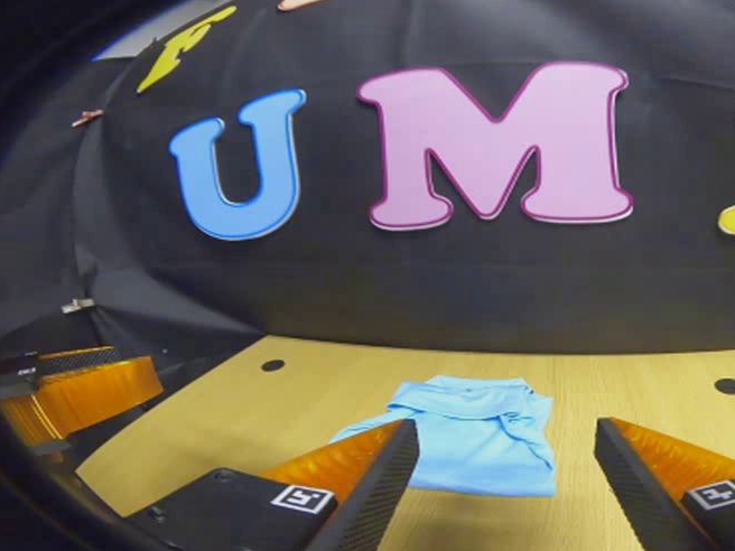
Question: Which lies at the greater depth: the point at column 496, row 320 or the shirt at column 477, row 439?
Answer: That would be the point at column 496, row 320.

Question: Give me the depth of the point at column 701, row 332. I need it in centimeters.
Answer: Close to 40.8 cm.

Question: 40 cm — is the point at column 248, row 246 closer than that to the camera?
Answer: No

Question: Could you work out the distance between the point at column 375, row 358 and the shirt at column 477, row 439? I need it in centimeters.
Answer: About 32.5 cm, straight-line.

